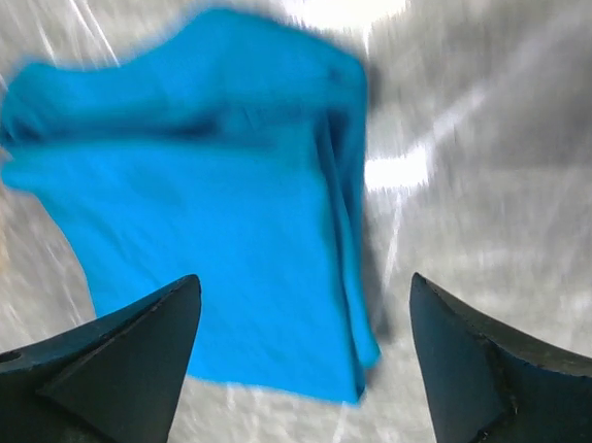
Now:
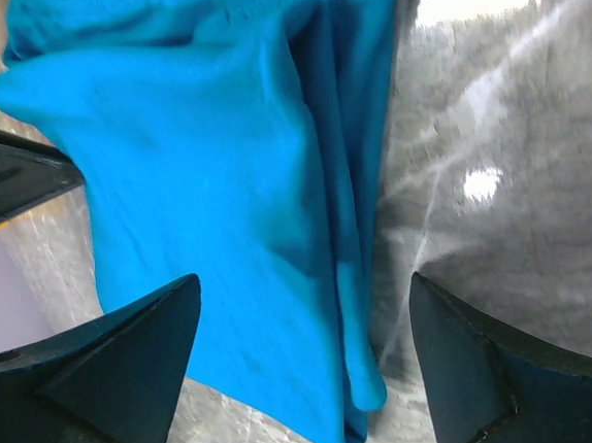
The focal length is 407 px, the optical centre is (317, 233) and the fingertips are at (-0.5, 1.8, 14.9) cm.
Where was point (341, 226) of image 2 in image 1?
[345, 243]
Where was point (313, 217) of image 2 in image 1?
[329, 241]
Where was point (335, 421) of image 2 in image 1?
[351, 379]
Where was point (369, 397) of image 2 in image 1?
[373, 355]
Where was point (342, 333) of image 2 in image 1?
[349, 316]
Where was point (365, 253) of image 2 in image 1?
[359, 260]
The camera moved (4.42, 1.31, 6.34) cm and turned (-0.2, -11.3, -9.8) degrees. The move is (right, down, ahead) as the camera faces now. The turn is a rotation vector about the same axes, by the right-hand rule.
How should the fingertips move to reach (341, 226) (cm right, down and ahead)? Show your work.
Match in image 1: (345, 243)
Lens distortion: small
With the camera's turn undone = (345, 243) rotated by (0.2, 11.3, 9.8) degrees = (425, 254)
Disparity in x = 425 - 341 = 84 px
Pixels from centre = 425 - 317 = 108 px
Depth = (focal length * move right - pixels from centre * move ahead) / disparity = (407 * 4.42 - 108 * 6.34) / 84 = (1798.94 - 684.72) / 84 = 1114.22 / 84 = 13.3 cm
Right of the camera = (x - centre x) * depth / focal length = (341 - 317) * 13.3 / 407 = 0.8 cm
Down from the camera = (y - centre y) * depth / focal length = (226 - 233) * 13.3 / 407 = -0.2 cm
Offset = (right, down, depth) - fingertips = (0.8, -0.2, 13.3) - (-0.5, 1.8, 14.9) = (1.3, -2.0, -1.6) cm
Would closing now pinch that exact spot? no
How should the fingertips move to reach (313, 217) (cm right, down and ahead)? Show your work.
Match in image 1: (329, 241)
Lens distortion: small
With the camera's turn undone = (329, 241) rotated by (0.2, 11.3, 9.8) degrees = (409, 249)
Disparity in x = 409 - 313 = 96 px
Pixels from centre = 409 - 317 = 92 px
Depth = (focal length * move right - pixels from centre * move ahead) / disparity = (407 * 4.42 - 92 * 6.34) / 96 = (1798.94 - 583.28) / 96 = 1215.66 / 96 = 12.7 cm
Right of the camera = (x - centre x) * depth / focal length = (313 - 317) * 12.7 / 407 = -0.1 cm
Down from the camera = (y - centre y) * depth / focal length = (217 - 233) * 12.7 / 407 = -0.5 cm
Offset = (right, down, depth) - fingertips = (-0.1, -0.5, 12.7) - (-0.5, 1.8, 14.9) = (0.4, -2.3, -2.2) cm
Would closing now pinch that exact spot? no
